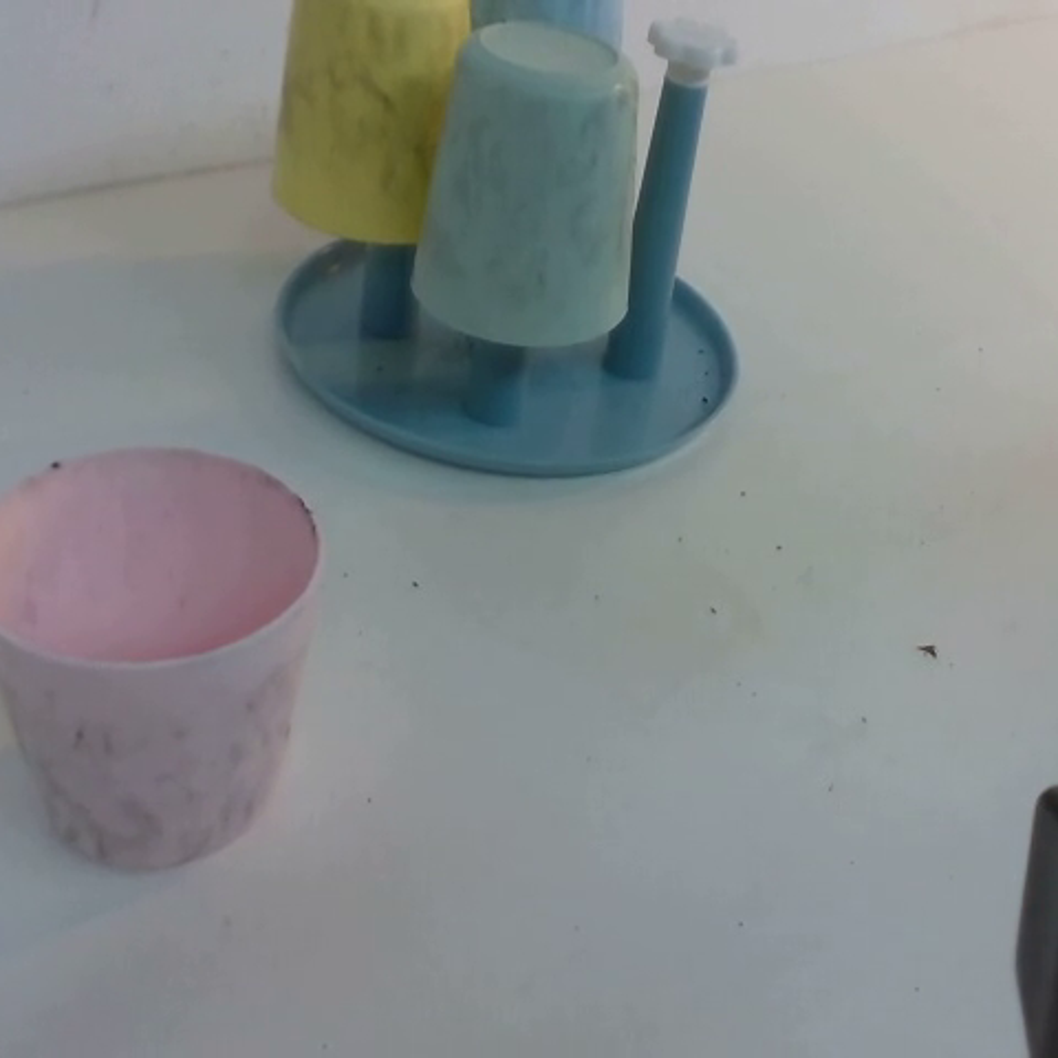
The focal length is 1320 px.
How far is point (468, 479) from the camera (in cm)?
45.9
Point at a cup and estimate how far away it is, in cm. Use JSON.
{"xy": [144, 578], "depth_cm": 33.5}
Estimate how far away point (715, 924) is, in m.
0.34
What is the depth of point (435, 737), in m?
0.37
